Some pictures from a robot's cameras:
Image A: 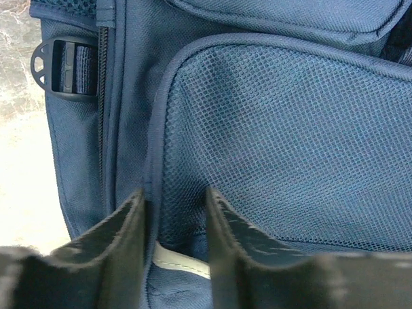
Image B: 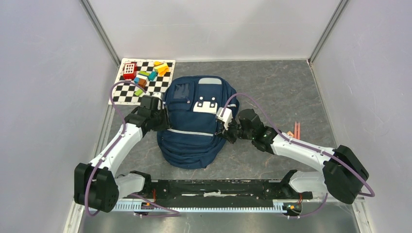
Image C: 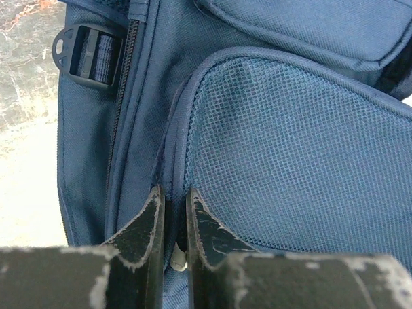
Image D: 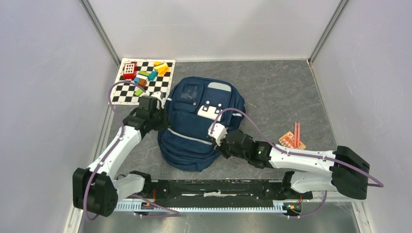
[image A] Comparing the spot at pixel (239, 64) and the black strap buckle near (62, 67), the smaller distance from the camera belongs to the spot at pixel (239, 64).
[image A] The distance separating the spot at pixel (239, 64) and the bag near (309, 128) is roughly 0.05 m.
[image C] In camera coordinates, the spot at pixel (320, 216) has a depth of 0.17 m.
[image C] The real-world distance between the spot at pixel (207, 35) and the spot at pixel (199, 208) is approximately 0.09 m.
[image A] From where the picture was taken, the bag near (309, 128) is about 0.14 m away.
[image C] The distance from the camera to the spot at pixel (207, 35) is 0.15 m.
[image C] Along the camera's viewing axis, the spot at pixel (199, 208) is 0.11 m out.
